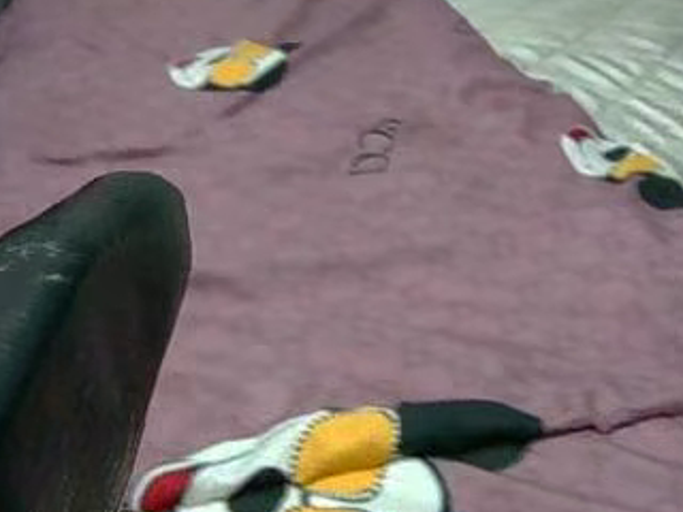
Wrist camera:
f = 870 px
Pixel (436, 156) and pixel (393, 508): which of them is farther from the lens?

pixel (436, 156)

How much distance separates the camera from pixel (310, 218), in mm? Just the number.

469

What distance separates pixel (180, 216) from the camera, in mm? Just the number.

104

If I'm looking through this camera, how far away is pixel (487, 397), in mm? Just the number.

331

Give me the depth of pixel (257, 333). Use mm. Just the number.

380

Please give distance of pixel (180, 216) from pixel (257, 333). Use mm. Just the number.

279

